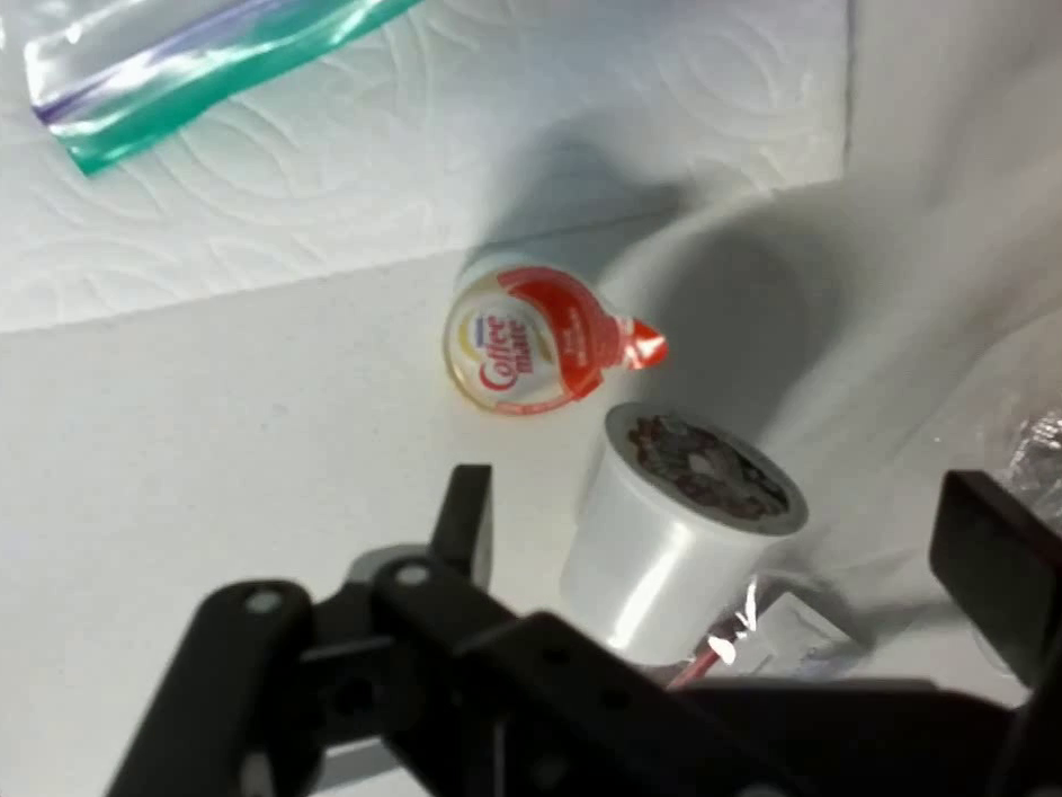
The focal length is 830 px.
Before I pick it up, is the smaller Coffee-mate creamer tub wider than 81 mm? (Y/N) N.
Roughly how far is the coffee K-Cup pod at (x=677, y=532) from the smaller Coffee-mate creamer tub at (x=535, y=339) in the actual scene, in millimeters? Approximately 49 mm.
